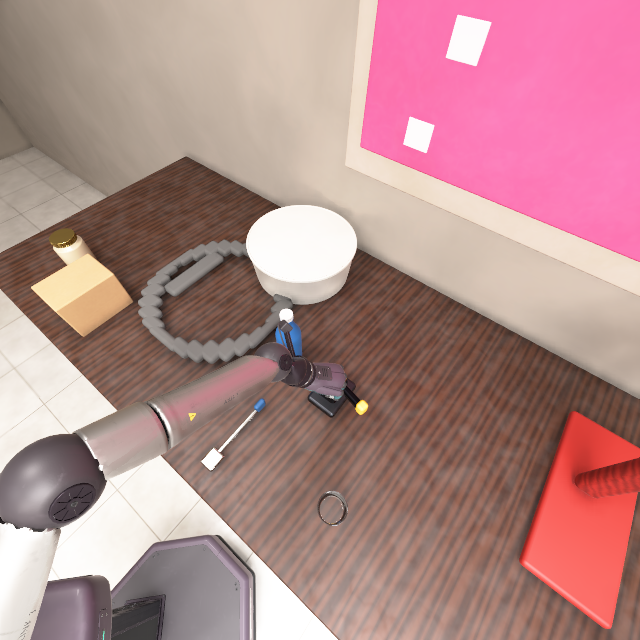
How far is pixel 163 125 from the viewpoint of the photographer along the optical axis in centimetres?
155.9

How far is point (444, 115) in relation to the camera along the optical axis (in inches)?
30.48

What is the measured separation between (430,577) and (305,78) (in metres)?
1.297

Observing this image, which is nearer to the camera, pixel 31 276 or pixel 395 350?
pixel 395 350

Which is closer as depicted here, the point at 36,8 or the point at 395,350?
the point at 395,350

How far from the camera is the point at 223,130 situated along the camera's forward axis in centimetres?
131.4

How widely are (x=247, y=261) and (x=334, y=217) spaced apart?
0.355 metres

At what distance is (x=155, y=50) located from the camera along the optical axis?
1256 mm

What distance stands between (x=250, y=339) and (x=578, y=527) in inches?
36.34

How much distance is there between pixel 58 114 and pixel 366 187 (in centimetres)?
252.8

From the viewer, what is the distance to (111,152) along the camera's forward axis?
2.147 meters

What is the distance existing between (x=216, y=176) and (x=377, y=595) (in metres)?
1.602

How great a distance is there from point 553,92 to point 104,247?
140.9 centimetres

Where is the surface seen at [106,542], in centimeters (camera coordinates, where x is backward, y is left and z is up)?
(-145.1, 94.2, -98.1)

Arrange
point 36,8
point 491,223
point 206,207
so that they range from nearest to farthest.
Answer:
1. point 491,223
2. point 206,207
3. point 36,8

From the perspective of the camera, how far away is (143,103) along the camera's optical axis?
1.542m

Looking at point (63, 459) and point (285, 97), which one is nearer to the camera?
point (63, 459)

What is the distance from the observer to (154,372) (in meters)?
0.957

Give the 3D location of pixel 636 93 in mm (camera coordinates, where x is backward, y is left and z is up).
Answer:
(-566, -545, 390)

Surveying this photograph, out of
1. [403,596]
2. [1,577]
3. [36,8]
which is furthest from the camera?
[36,8]

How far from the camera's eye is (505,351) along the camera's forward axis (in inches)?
40.32

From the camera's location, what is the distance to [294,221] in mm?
1139

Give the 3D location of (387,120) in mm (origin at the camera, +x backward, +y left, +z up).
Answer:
(-867, -178, 526)
